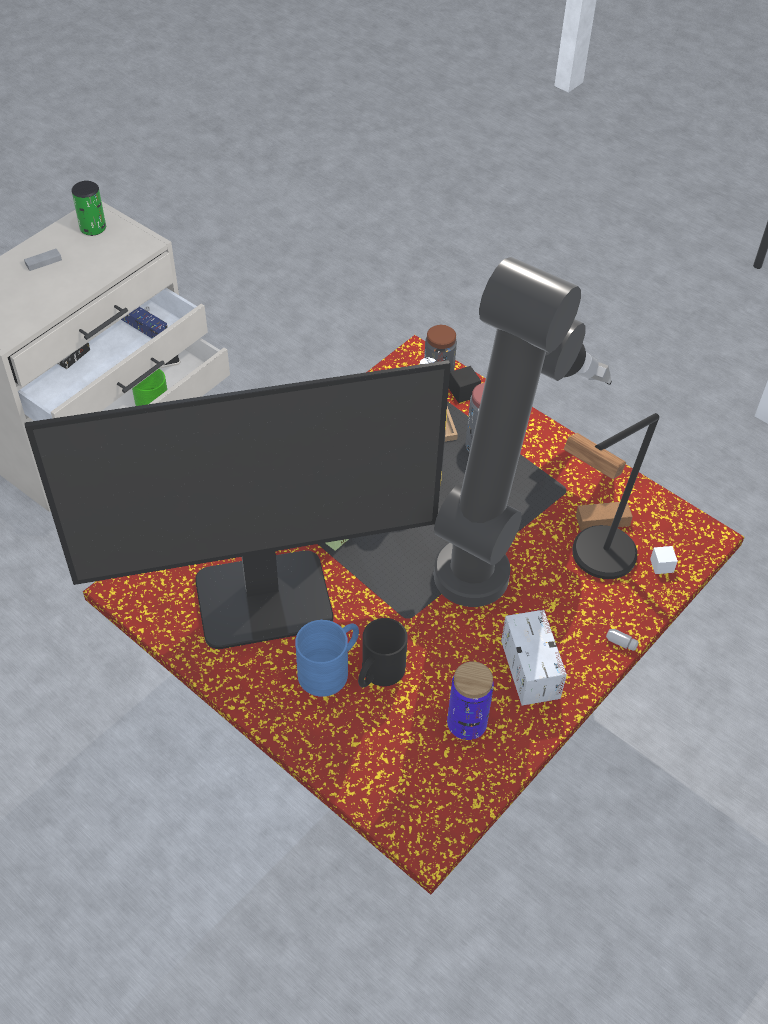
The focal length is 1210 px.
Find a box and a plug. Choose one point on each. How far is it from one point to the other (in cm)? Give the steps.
Box: at (601, 515), depth ~ 218.6 cm
Plug: at (622, 639), depth ~ 203.0 cm
Gap in the image plane ~ 20.7 cm
Depth gap = 218.6 - 203.0 = 15.6 cm
Total distance = sqrt(gap in the image plane**2 + depth gap**2) = sqrt(20.7**2 + 15.6**2) = 25.9 cm
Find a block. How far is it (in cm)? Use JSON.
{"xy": [663, 560], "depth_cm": 211.9}
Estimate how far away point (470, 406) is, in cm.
222.7
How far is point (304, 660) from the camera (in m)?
1.904
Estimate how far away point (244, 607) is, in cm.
206.8
